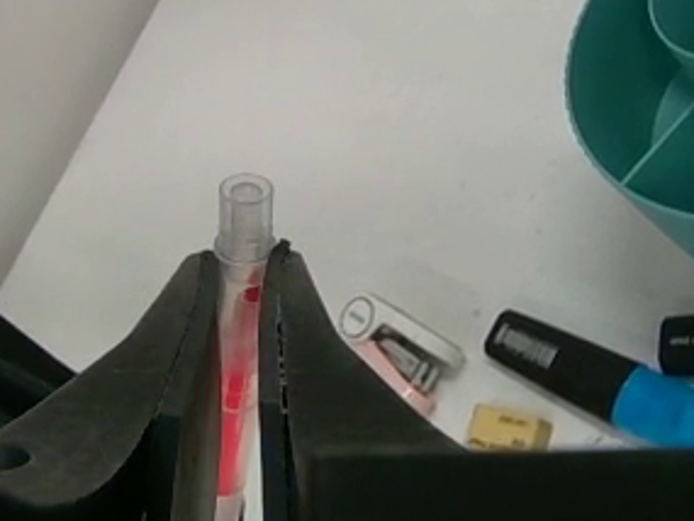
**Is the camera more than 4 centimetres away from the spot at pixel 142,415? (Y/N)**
Y

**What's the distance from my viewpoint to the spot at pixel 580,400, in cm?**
39.7 centimetres

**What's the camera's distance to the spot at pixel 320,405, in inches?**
3.5 inches

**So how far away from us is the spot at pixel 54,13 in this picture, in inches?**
31.1 inches

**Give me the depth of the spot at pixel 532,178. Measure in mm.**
473 millimetres

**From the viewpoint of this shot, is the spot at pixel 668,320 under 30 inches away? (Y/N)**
Y

